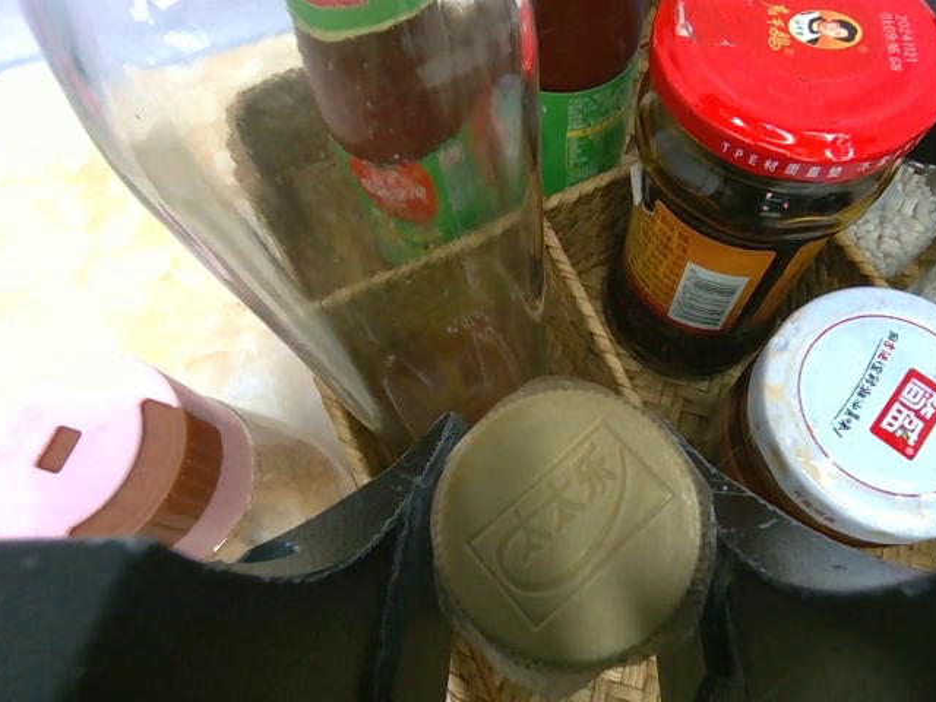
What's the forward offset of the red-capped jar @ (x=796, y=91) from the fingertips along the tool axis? about 4.3 centimeters
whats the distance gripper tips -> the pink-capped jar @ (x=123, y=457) about 9.2 centimeters
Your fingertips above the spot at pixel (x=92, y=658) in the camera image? yes
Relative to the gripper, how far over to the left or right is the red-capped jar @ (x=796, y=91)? right 5.0 centimeters
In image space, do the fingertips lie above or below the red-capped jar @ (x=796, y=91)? below
